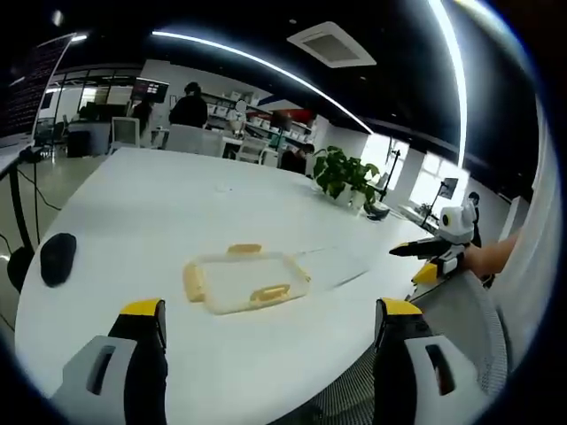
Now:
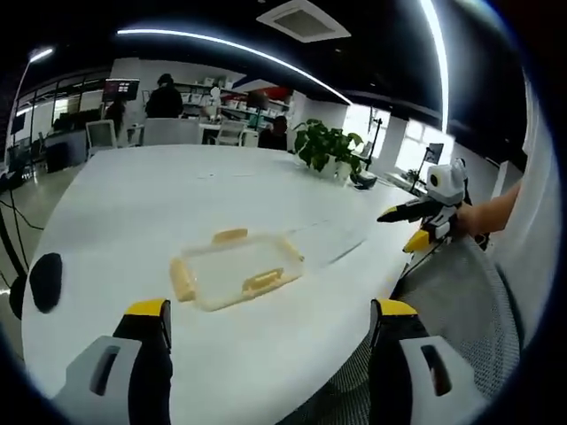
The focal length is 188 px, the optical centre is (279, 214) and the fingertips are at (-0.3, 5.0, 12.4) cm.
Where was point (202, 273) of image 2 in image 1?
[214, 279]
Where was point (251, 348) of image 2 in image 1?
[252, 354]
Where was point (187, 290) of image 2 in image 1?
[198, 293]
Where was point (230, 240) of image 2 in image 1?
[244, 253]
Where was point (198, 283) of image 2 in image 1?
[210, 288]
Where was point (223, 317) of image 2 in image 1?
[230, 322]
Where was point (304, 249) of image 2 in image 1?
[311, 270]
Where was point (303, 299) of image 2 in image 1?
[305, 316]
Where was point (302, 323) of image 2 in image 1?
[302, 338]
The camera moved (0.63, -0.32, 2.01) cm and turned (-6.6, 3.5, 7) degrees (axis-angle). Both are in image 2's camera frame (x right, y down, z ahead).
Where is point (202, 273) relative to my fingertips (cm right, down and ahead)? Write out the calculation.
Match in image 1: (214, 279)
Lens distortion: small
With the camera's turn undone = (214, 279) rotated by (6.6, -3.5, -7) degrees = (210, 265)
Disparity in x = 210 − 202 = 8 px, too small to triangulate
Depth ≈ 23.6 cm
Right of the camera ≈ -10.6 cm
Down from the camera ≈ 8.1 cm
Offset = (right, down, depth) − fingertips = (-10.6, 8.1, 23.6) − (-0.3, 5.0, 12.4) = (-10.3, 3.1, 11.2) cm
Between the fingers? no
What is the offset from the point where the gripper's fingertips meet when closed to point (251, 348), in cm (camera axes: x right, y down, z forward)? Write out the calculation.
Match in image 1: (252, 354)
Lens distortion: too large to triangulate
Depth ≈ 15.9 cm
Right of the camera ≈ -2.9 cm
Down from the camera ≈ 14.0 cm
Offset = (right, down, depth) − fingertips = (-2.9, 14.0, 15.9) − (-0.3, 5.0, 12.4) = (-2.6, 9.0, 3.5) cm
Between the fingers? no
